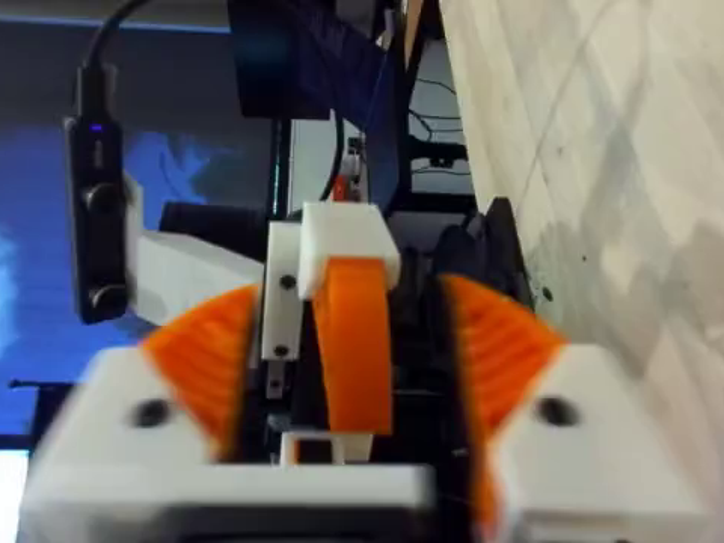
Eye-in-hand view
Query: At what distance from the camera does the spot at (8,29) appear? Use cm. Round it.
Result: Its depth is about 289 cm.
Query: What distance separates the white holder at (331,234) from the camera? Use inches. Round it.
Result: Roughly 8 in.
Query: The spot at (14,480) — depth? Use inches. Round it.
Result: It's 75 in away.
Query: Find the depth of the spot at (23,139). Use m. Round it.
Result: 2.56 m.
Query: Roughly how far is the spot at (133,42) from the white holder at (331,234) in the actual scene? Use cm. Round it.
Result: I'd say 311 cm.
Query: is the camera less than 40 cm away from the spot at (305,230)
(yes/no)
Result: Yes
